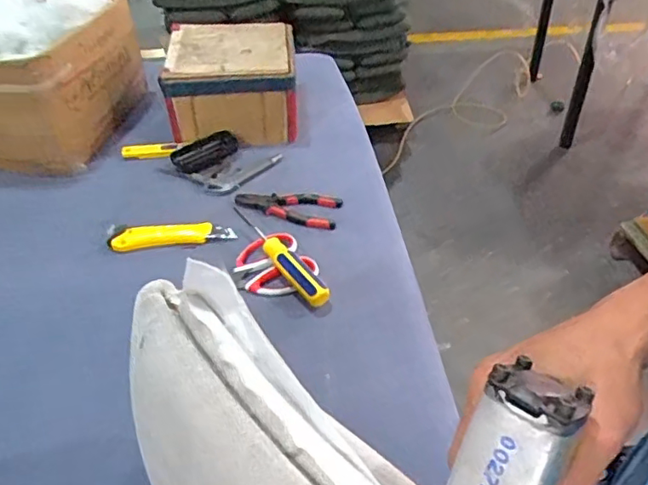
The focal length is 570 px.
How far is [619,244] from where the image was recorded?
171.8cm

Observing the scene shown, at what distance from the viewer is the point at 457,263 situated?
5.992ft

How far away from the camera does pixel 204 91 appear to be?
91.2cm

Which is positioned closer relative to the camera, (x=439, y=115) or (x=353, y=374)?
(x=353, y=374)

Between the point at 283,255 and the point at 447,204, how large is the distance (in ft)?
4.681

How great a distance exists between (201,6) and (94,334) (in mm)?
1785

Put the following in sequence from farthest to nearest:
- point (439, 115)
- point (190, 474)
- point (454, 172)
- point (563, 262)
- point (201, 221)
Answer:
point (439, 115) → point (454, 172) → point (563, 262) → point (201, 221) → point (190, 474)

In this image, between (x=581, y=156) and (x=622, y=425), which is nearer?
(x=622, y=425)

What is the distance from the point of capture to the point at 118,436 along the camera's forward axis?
0.574m

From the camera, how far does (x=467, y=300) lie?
5.516 ft

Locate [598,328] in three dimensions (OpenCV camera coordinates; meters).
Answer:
(0.149, 0.047, 0.312)

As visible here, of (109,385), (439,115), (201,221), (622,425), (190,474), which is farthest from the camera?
(439,115)

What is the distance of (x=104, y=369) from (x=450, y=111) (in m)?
2.114

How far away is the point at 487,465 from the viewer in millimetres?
262

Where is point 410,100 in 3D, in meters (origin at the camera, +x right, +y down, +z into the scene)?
(0.365, -0.596, 2.392)

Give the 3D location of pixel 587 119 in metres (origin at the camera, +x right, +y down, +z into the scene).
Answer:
(1.097, -0.513, 2.368)

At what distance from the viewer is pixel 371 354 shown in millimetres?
656

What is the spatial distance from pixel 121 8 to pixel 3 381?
66.3cm

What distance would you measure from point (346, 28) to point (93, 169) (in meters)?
1.452

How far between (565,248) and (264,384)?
5.460 ft

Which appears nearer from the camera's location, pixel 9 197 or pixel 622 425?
pixel 622 425

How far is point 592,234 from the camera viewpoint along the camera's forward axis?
6.128 feet

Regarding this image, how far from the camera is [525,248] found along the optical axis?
187.0 cm
